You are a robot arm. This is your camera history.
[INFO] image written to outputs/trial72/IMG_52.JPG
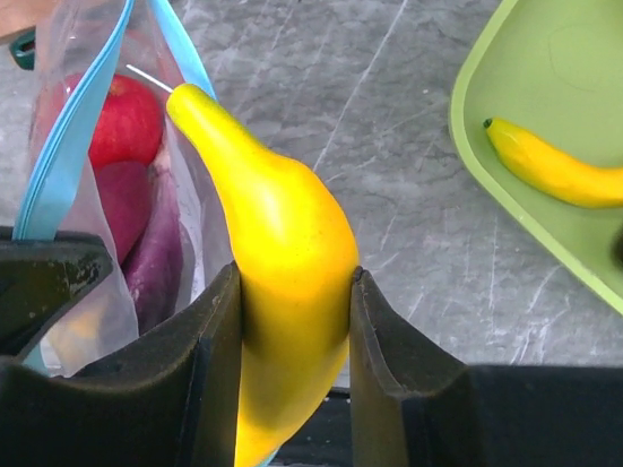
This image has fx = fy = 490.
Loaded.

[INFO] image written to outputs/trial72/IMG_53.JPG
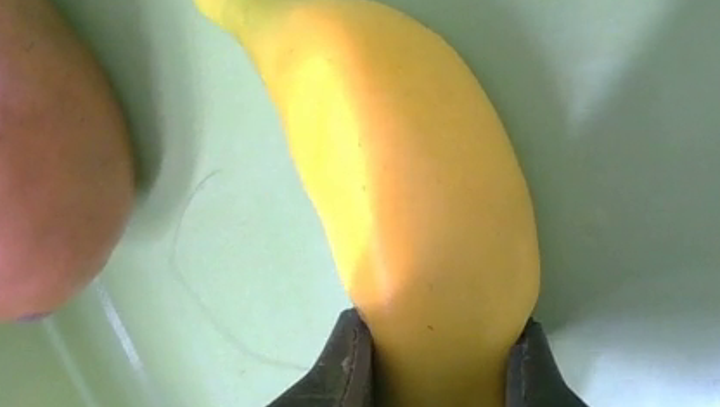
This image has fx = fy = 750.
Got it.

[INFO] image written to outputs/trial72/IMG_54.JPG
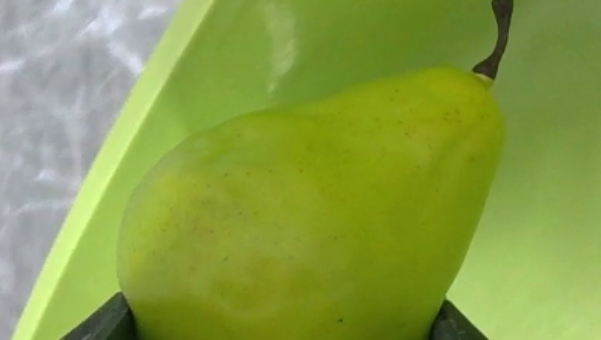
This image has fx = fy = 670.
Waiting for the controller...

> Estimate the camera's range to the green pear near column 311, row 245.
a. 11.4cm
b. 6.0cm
a.
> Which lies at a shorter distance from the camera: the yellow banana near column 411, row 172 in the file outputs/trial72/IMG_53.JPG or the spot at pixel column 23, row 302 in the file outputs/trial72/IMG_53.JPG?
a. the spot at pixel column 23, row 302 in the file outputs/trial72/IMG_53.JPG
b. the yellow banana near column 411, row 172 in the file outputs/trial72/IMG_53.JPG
b.
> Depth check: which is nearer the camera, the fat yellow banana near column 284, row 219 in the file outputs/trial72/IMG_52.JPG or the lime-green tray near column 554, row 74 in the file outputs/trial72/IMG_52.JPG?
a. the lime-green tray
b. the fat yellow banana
b.
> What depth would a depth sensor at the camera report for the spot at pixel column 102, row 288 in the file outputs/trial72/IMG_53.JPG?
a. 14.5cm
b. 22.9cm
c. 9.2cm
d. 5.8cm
b.
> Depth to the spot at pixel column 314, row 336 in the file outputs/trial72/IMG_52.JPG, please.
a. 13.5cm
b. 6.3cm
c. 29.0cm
a.
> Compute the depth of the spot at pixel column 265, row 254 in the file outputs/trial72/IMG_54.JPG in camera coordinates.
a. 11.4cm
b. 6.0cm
a.
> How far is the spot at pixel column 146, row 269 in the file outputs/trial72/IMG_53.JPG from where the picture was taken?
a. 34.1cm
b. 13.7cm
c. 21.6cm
c.
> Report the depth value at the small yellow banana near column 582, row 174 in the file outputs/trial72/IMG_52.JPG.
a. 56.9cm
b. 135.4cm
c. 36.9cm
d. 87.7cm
c.
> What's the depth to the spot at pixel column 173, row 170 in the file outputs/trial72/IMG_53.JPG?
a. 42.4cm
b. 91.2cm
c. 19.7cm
c.
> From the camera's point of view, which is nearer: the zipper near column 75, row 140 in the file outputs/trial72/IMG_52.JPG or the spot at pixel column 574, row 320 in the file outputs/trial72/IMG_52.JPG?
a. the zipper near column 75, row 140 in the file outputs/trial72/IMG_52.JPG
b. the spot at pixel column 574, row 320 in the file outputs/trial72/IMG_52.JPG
a.
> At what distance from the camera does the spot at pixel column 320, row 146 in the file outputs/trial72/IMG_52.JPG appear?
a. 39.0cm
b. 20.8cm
a.
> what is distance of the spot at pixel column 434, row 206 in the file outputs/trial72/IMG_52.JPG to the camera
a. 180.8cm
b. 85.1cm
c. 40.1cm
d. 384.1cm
c.
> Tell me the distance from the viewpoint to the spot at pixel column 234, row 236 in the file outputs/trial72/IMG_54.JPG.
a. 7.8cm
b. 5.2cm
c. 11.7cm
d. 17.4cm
c.
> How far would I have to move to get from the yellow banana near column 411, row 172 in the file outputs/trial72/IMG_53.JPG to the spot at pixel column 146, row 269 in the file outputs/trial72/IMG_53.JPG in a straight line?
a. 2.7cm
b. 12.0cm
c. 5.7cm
b.
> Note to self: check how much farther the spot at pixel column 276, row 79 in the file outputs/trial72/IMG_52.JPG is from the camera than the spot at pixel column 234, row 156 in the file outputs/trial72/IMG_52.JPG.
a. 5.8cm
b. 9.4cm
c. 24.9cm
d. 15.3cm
c.
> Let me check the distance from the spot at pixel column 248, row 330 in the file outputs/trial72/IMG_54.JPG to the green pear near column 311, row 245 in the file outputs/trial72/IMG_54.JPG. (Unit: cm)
1.8cm.
